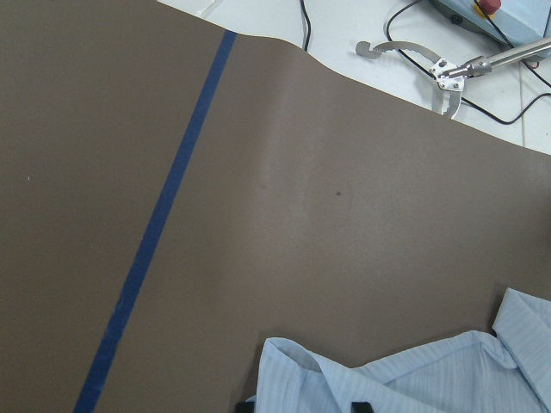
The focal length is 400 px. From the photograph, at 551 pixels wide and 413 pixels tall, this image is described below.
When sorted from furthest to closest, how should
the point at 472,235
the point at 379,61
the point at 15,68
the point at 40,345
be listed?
the point at 379,61, the point at 472,235, the point at 15,68, the point at 40,345

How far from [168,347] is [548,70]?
0.690 metres

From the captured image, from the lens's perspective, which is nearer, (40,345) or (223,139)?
(40,345)

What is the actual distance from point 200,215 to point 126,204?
48mm

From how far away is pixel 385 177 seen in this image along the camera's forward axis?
1.081ft

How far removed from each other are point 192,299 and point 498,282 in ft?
0.800

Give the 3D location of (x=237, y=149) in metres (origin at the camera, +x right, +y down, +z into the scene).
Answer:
(-0.029, -0.045, 0.301)

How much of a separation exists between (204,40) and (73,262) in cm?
20.2

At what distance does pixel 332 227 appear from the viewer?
0.300 metres

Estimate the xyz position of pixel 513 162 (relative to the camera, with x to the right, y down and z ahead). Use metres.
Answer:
(0.224, -0.044, 0.377)

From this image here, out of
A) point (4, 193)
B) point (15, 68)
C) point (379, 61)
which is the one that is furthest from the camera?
point (379, 61)

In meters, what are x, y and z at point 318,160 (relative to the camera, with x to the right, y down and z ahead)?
(0.033, -0.038, 0.317)

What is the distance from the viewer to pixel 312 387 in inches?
9.80

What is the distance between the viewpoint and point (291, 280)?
0.904 feet

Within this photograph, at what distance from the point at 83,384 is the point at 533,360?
31.4 cm

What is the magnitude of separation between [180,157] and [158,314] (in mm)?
109

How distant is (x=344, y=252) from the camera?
0.295 meters

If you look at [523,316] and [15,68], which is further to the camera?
[523,316]

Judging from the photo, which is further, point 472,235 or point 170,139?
point 472,235

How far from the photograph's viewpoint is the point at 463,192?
34.7 centimetres

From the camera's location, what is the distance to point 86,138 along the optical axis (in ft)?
0.891

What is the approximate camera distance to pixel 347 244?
0.298 m

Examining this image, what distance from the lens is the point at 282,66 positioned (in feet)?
1.122
